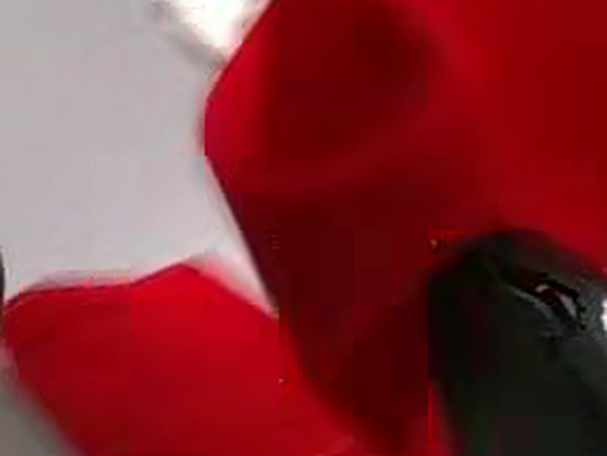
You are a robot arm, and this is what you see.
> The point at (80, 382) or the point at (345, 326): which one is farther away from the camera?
the point at (80, 382)
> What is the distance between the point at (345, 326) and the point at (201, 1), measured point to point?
0.408 metres
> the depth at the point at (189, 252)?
0.319 metres
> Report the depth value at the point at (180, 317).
0.274 metres
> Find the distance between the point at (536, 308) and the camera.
0.081 metres
